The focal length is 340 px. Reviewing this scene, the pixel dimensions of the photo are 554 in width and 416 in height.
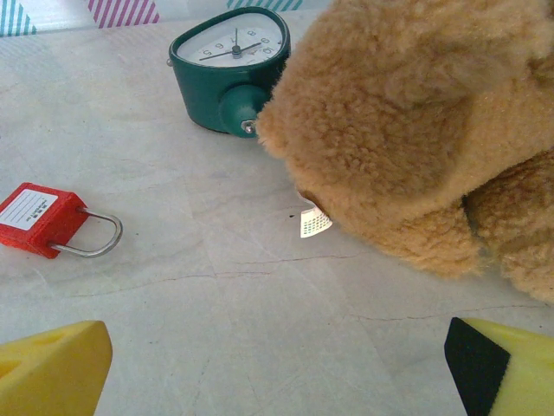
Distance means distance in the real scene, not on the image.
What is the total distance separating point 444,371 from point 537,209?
76mm

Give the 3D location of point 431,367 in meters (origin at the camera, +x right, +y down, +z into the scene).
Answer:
(0.067, 0.066, 0.142)

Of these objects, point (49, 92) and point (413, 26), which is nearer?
point (413, 26)

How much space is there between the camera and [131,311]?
0.579 feet

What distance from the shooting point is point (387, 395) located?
0.453ft

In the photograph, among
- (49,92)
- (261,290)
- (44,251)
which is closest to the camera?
(261,290)

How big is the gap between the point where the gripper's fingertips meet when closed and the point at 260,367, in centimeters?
6.9

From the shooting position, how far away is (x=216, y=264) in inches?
7.37

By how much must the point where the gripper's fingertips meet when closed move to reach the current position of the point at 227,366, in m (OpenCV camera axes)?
(-0.022, 0.036, 0.061)

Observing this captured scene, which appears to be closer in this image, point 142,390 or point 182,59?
point 142,390

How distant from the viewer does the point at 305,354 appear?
15.2cm

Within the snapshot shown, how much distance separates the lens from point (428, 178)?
0.425 ft

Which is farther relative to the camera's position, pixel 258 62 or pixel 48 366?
pixel 258 62

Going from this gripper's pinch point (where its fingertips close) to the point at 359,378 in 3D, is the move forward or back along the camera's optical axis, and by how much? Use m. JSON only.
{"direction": "forward", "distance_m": 0.051}

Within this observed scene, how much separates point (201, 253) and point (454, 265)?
0.130m

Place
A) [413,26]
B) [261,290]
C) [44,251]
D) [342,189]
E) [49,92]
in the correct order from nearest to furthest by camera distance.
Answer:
[413,26], [342,189], [261,290], [44,251], [49,92]

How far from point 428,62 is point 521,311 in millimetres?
122

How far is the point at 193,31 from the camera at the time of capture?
0.784 ft

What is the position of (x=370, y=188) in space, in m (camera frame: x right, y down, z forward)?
(0.040, -0.008, 0.139)

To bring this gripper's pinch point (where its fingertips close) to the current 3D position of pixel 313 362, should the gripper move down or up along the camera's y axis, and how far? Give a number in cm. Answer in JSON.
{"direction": "down", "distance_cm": 3.3}

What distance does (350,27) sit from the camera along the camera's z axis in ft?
0.375

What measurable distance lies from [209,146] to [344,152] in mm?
142

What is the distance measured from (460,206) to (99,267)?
19.4 centimetres

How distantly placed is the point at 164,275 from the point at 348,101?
0.435 ft

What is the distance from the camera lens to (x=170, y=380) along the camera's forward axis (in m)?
0.153

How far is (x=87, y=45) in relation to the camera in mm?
394

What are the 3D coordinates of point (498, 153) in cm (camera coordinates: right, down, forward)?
(8.0, -2.0, 12.0)
